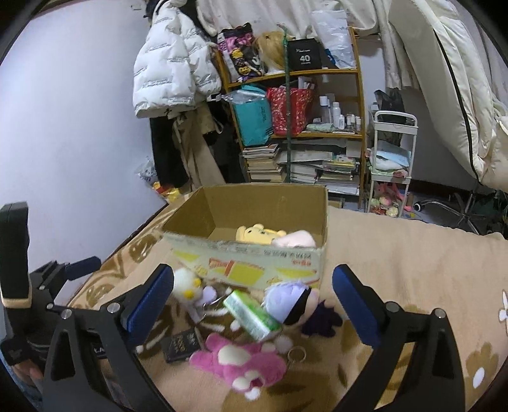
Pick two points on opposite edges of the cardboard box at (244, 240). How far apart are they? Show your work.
True span ≈ 18.3 cm
Opposite edges: (243, 286), (246, 183)
Apparent span = √((246 - 243)² + (286 - 183)²) = 103 px
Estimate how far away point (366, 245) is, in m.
0.327
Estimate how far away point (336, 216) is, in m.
0.415
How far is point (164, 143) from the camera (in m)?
0.993
